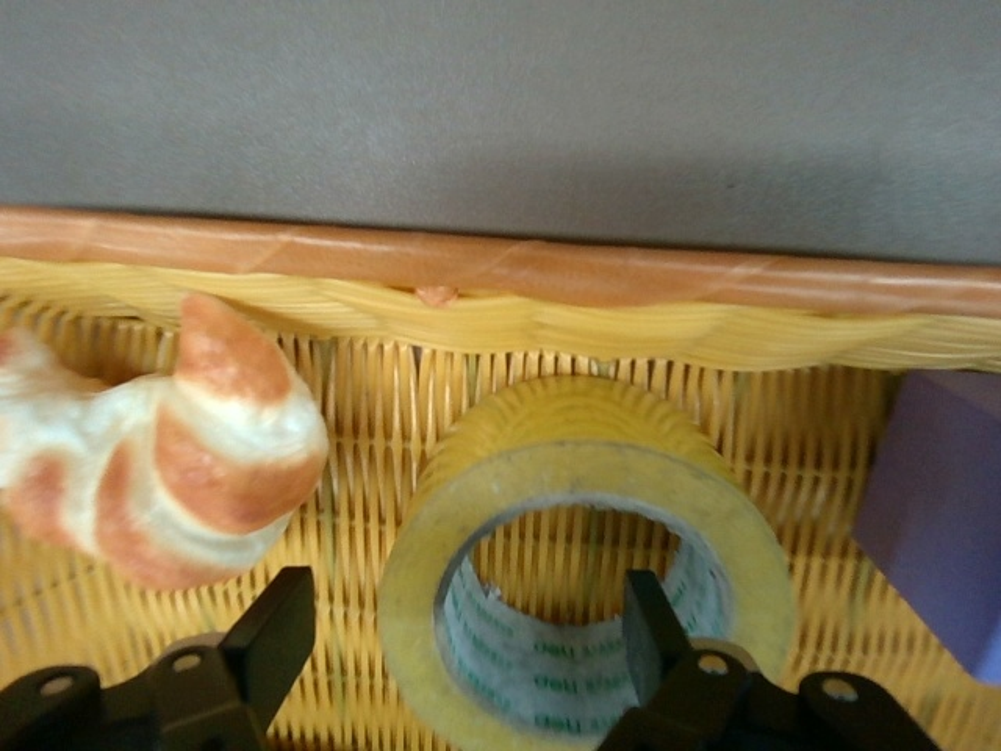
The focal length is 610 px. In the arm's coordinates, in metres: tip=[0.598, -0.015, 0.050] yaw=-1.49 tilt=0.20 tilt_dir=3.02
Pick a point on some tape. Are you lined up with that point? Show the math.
Tape: at (587, 548)
Spot straight below the gripper: (480, 524)
Offset right in the picture ≈ 0.037 m
Offset up in the picture ≈ -0.012 m
Picture right, in the arm's axes = (cos(yaw), sin(yaw)) = (cos(-1.49), sin(-1.49)) = (0.081, -0.997)
Picture up, in the arm's axes = (-sin(yaw), cos(yaw)) = (0.997, 0.081)
Move = offset right * picture right + offset up * picture up = 0.037 * (0.081, -0.997) + (-0.012) * (0.997, 0.081) = (-0.009, -0.038) m
Goal = tip + move = (0.598, -0.015) + (-0.009, -0.038) = (0.589, -0.053) m
Length of the move = sqrt((-0.009)^2 + (-0.038)^2) = 0.039 m
Lined up (within 0.02 m)? 0.039 >= 0.02, so no
